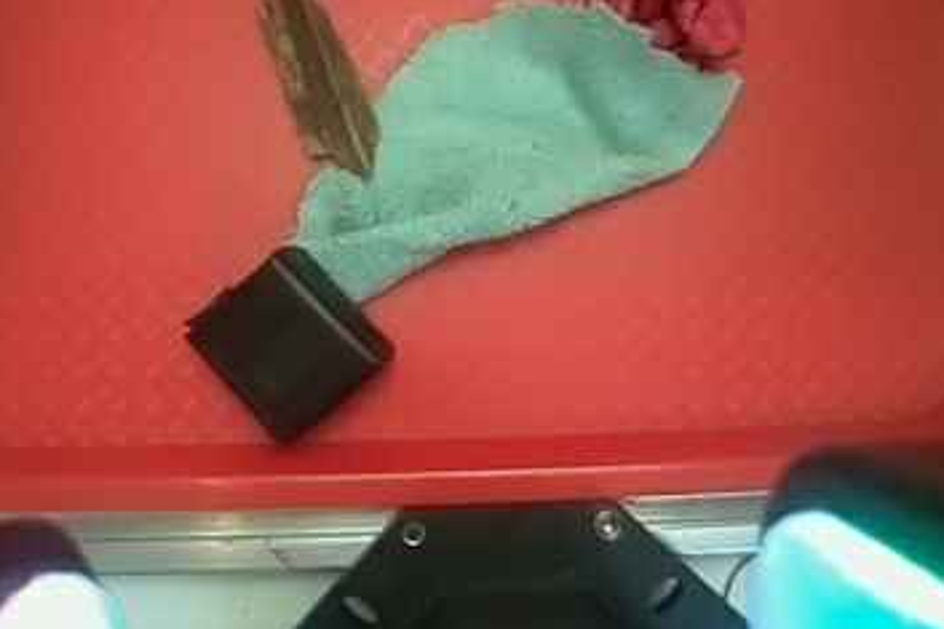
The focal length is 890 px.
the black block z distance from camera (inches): 10.4
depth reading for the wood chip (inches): 11.0
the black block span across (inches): 1.7
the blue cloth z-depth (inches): 11.2
